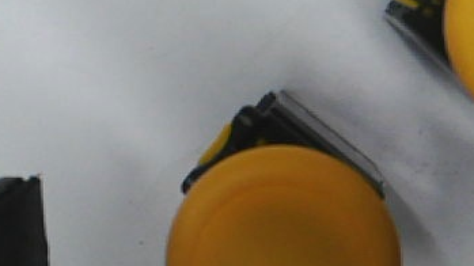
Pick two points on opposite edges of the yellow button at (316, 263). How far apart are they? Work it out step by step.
Actual size ≈ 3.7 cm
Edge pixels: (167, 263), (399, 263)
Apparent size = 399 − 167 = 232 px
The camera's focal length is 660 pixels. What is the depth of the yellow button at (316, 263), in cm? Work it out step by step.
Distance from the camera = focal length × actual size ÷ apparent size = 660 × 3.7 ÷ 232 = 10.5 cm
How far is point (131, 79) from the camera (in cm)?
18.2
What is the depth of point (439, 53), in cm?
14.5
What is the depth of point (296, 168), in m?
0.107
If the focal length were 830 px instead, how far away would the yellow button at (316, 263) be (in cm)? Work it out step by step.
Distance from the camera = focal length × actual size ÷ apparent size = 830 × 3.7 ÷ 232 = 13.2 cm
